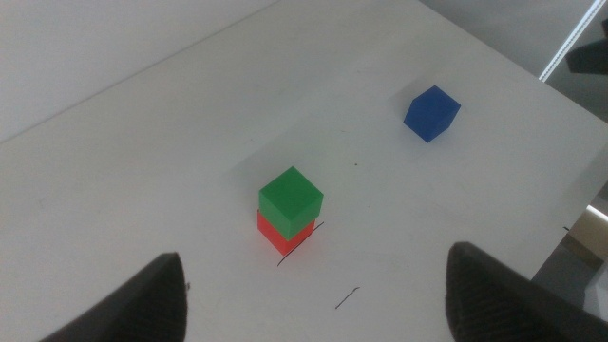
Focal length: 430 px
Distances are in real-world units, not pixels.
Question: Distance from pixel (439, 79) to pixel (275, 123)?
Answer: That's roughly 28.9 cm.

Question: From the camera, how far is pixel (60, 54)?
Answer: Around 56.9 cm.

Question: What's nearer the camera in this picture, pixel (552, 303) or pixel (165, 88)?
Answer: The closer one is pixel (552, 303).

Question: What is the depth value of pixel (485, 152)?
Answer: Roughly 63.7 cm.

Question: Estimate the camera's range to pixel (275, 123).
Answer: The camera is 64.9 cm from pixel (275, 123).

